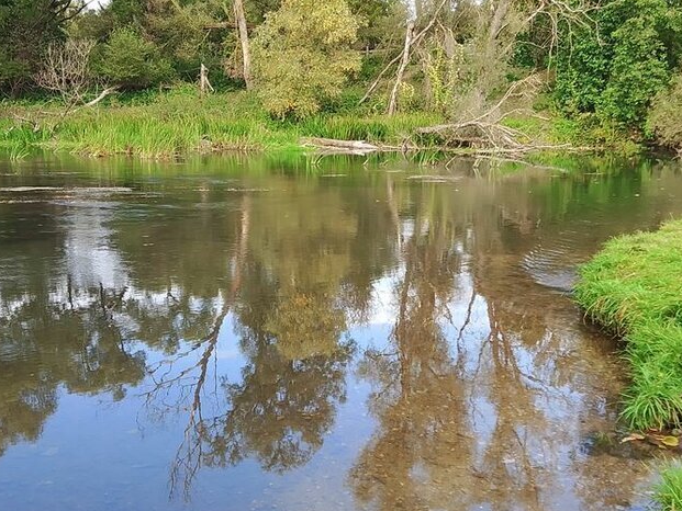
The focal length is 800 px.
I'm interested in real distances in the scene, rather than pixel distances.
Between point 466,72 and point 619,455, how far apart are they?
81.8ft

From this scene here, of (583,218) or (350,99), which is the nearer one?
(583,218)

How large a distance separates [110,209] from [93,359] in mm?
8005

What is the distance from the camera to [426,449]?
16.7 feet

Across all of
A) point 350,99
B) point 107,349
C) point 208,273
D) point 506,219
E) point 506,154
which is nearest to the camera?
point 107,349

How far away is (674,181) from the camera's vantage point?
19.5 meters

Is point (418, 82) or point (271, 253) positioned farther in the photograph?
point (418, 82)

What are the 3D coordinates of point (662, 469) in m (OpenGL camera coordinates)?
(1.89, -1.27, -4.79)

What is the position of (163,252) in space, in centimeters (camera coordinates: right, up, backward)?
(-237, 4, -1050)

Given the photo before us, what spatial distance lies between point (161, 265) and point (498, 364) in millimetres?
4744

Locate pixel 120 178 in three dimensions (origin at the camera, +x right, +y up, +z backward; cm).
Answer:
(-549, 192, -1967)

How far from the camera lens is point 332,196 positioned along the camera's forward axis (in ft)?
53.8

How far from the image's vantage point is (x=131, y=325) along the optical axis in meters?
7.50

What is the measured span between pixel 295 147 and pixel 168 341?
21.9 m

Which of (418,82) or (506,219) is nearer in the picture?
(506,219)

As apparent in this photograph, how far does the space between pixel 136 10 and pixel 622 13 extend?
22.1 meters

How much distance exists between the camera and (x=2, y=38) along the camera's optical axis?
1466 inches

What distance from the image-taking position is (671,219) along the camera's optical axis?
516 inches

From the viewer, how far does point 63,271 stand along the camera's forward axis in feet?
30.8

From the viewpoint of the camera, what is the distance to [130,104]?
34244 millimetres

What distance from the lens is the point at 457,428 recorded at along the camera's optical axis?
542cm

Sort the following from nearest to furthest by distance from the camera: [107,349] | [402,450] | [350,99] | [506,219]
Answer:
[402,450] < [107,349] < [506,219] < [350,99]

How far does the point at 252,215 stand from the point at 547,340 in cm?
743
